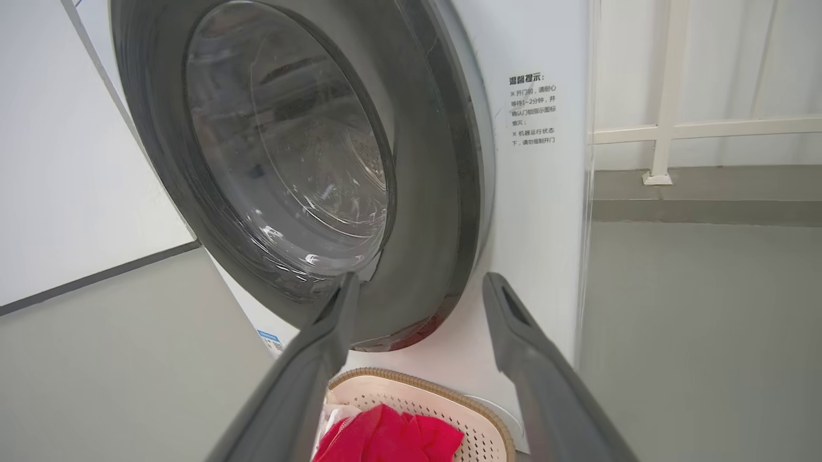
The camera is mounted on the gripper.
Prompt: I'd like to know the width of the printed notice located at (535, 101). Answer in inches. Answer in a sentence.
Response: From the image, the width of the printed notice located at (535, 101) is estimated at 1.3 inches.

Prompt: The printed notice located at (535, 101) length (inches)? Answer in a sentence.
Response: End to end, the printed notice located at (535, 101) spans about 1.9 inches.

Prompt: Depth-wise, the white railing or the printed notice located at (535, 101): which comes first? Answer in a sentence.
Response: In this photo, of the white railing and the printed notice located at (535, 101), the one closer to the camera is the printed notice.

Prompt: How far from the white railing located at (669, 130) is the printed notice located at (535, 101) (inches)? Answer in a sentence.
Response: The actual distance between the printed notice located at (535, 101) and the white railing located at (669, 130) is close to 40.0 inches.

